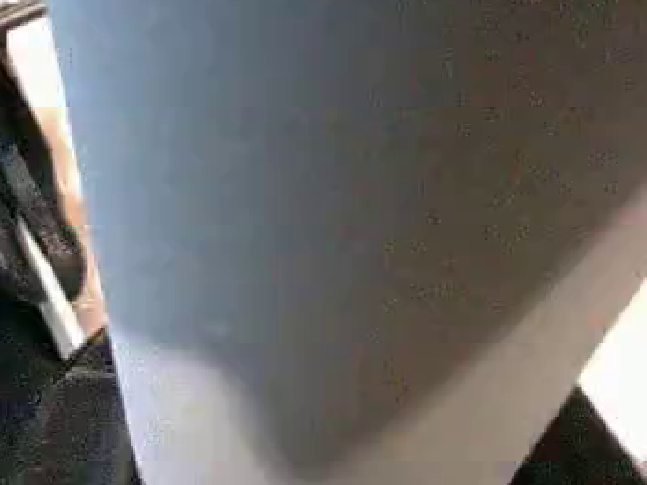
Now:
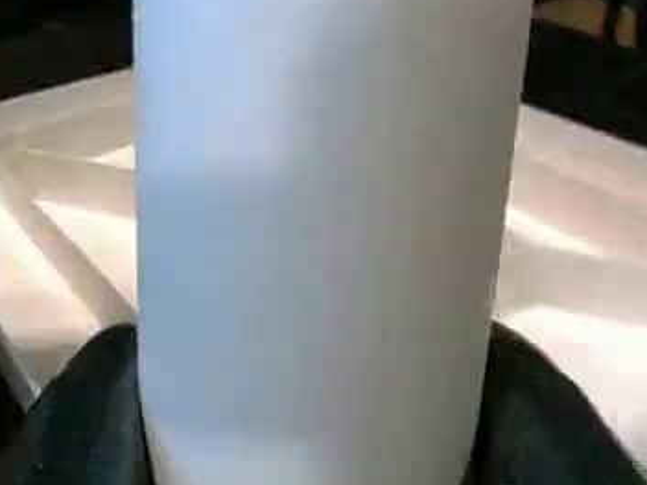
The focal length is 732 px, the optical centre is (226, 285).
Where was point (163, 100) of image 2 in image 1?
moved
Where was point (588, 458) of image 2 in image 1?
on the gripper
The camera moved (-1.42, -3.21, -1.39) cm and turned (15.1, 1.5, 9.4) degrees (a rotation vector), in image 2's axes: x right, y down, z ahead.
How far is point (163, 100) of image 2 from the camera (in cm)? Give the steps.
Same point in image 1: it moved, so can't triangulate
Estimated depth ≈ 7.2 cm
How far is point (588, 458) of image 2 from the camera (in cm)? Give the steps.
Same point in image 1: it moves with the camera, so can't triangulate
Estimated depth ≈ 7.1 cm
